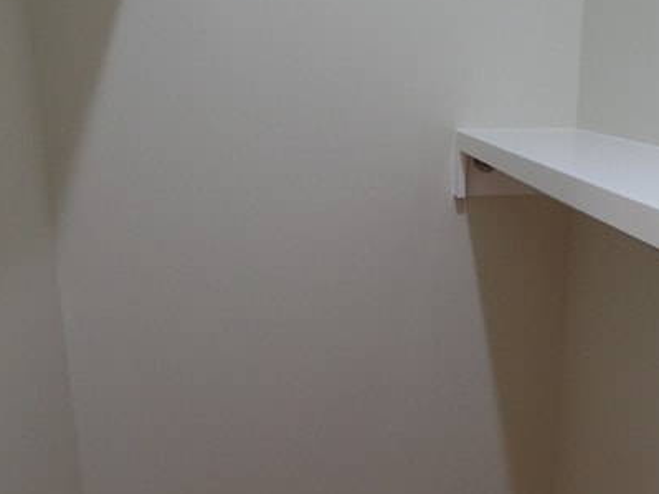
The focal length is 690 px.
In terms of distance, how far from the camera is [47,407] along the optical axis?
1.27m

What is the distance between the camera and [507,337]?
57.3 inches

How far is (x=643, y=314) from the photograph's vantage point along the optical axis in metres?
1.11

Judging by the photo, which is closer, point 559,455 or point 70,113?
point 70,113

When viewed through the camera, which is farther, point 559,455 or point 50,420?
point 559,455

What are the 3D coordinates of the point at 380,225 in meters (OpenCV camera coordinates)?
(0.10, -0.04, 1.38)

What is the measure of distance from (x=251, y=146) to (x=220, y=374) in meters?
0.47

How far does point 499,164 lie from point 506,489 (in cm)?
86

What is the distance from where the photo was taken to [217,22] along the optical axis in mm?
1265

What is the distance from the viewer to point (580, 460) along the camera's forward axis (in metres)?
1.40

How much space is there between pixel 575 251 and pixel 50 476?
1.08 meters

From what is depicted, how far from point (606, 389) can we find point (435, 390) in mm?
363

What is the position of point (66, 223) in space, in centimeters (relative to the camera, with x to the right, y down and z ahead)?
(-49, -4, 134)

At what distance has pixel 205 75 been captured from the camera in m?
1.29

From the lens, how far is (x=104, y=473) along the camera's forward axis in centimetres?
146

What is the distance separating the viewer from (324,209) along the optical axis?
1.36 meters

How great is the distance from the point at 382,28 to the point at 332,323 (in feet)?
1.92

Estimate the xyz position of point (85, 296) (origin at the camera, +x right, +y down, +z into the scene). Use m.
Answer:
(-0.47, 0.09, 1.38)

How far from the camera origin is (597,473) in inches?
51.9

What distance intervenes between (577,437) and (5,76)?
4.12ft
